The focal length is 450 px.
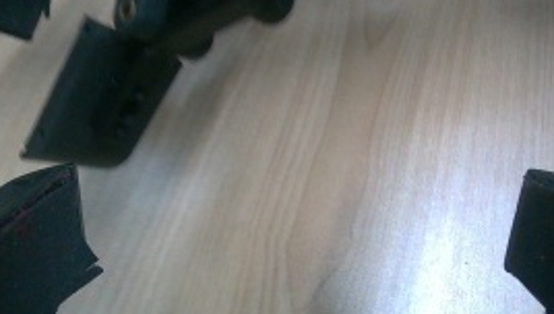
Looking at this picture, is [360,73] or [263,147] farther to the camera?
[360,73]

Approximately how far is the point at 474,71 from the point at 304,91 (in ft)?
0.260

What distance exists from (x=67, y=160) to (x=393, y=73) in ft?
0.495

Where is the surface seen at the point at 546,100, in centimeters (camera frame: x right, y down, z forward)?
(11.9, -2.5, 20.5)

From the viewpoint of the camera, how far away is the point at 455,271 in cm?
16.5

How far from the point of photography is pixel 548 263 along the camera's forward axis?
84mm

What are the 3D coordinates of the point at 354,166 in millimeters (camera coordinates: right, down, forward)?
(31, 4, 185)

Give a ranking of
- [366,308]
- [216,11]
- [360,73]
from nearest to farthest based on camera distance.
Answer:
[216,11] < [366,308] < [360,73]

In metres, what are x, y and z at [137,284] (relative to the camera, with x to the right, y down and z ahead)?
(-0.051, 0.046, 0.159)

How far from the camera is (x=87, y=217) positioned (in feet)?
0.558

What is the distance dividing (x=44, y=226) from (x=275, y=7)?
58 mm

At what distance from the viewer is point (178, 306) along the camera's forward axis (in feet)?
0.509

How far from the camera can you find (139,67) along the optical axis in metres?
0.102

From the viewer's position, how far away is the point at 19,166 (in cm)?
18.0

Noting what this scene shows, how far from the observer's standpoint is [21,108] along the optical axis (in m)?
0.193

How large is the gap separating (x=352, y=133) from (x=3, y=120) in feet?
0.497

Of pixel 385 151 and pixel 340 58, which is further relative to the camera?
pixel 340 58

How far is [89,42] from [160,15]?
18 mm

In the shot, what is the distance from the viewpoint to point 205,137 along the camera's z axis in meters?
0.189

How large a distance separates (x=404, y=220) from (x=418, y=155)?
30 millimetres

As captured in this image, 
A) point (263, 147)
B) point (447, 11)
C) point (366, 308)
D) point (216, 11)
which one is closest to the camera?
point (216, 11)

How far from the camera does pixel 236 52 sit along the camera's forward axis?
0.212m

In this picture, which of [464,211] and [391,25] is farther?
[391,25]
